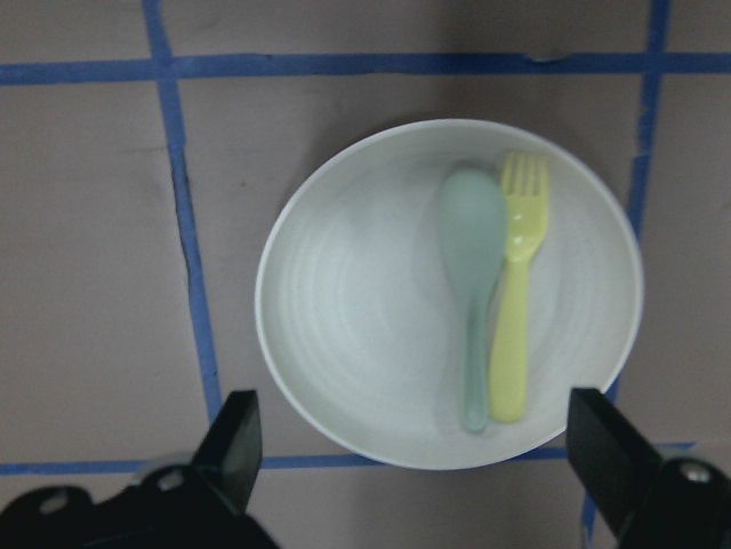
> fingertips to the yellow fork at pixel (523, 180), forward component along the gripper's axis only? Roughly is fine.
12 centimetres
> Relative to where the hand is now, is the yellow fork left or right?
right
> how far is the plate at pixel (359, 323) in front of gripper along the direction its pointing
Roughly is fine.
15 centimetres
> Determine whether the gripper is lined up with the plate to a tolerance of 2.1 centimetres.
no
> Up or down relative to the camera picture to get the arm pointing at the yellow fork?
up
